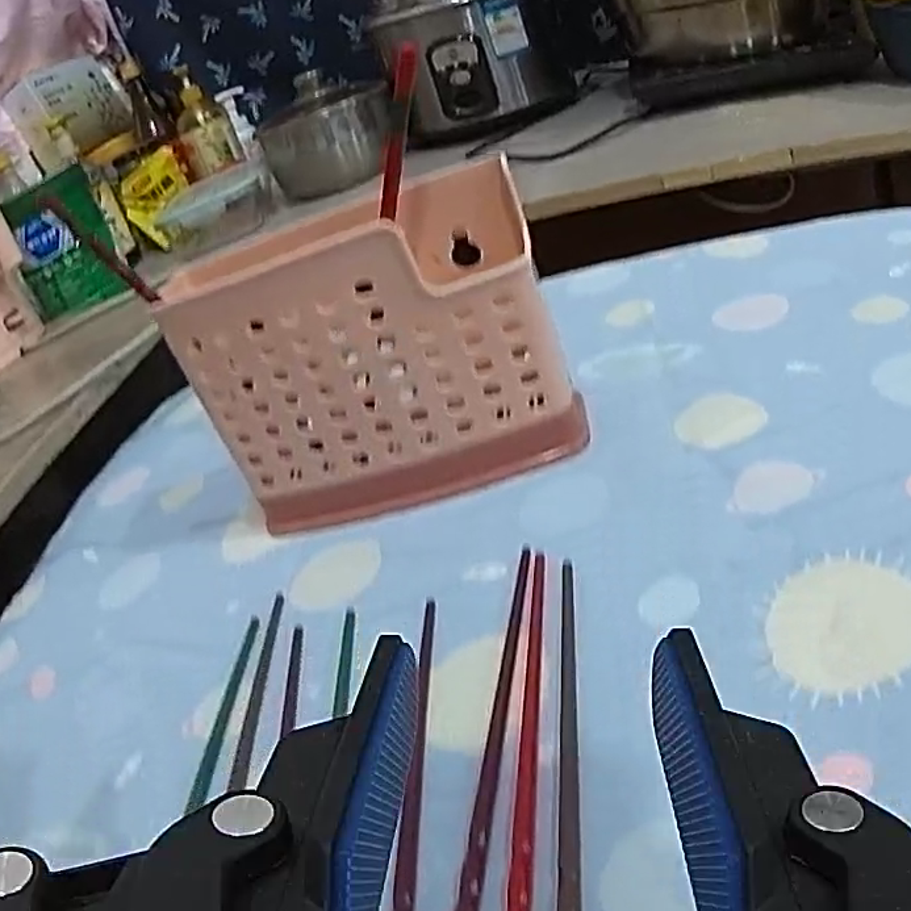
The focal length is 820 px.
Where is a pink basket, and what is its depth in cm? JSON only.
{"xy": [371, 367], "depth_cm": 38.0}
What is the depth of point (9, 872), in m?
0.062
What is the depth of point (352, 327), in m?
0.368
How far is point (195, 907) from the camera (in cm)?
6.2
